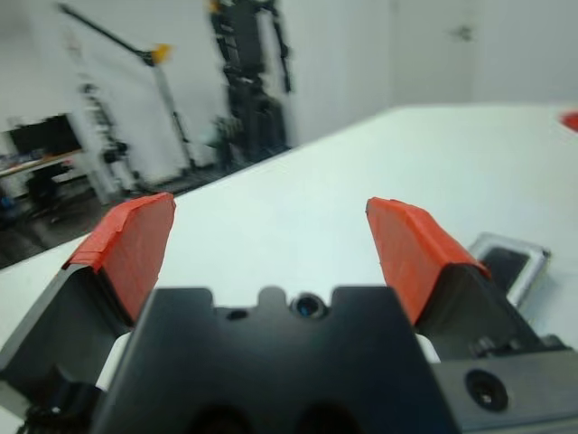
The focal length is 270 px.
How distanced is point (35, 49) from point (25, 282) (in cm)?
432.5

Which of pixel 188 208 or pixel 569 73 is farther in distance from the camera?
pixel 569 73

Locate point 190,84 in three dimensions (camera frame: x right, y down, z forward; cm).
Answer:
(-110.0, -192.3, 365.9)

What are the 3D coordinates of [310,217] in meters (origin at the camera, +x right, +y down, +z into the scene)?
(0.059, -0.015, 0.414)

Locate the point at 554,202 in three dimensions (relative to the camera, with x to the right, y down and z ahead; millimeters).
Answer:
(328, -29, 308)

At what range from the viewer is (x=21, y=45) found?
3123 mm

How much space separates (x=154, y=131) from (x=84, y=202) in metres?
1.488

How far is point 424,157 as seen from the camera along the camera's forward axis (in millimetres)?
539

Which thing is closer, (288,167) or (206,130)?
(288,167)

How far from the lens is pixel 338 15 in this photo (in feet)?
11.325

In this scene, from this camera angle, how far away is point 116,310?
3.26 inches

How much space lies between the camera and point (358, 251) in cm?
30.9

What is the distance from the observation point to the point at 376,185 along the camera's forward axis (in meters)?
0.466

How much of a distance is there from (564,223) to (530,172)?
158 millimetres

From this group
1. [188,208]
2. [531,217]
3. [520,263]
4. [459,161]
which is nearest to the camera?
[520,263]

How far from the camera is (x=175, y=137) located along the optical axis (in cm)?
383.9

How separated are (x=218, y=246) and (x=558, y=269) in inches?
14.44

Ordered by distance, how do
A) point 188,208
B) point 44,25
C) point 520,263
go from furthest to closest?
point 44,25, point 188,208, point 520,263

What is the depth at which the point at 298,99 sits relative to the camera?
372.0cm

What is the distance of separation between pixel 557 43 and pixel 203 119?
389.3 cm

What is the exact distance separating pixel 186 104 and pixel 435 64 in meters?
3.278

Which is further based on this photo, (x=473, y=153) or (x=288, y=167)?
(x=288, y=167)

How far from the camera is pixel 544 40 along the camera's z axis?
2362 mm
